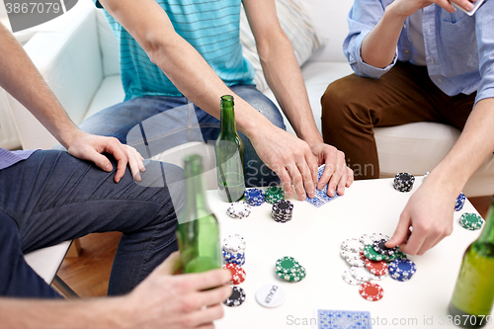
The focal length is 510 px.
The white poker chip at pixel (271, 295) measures 4.7 cm across.
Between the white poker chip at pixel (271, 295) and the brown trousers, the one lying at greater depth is the brown trousers.
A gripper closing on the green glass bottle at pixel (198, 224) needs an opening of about 5.7 cm.
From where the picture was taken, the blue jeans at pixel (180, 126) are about 121.0 cm away.
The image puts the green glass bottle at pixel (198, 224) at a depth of 74.0 cm.
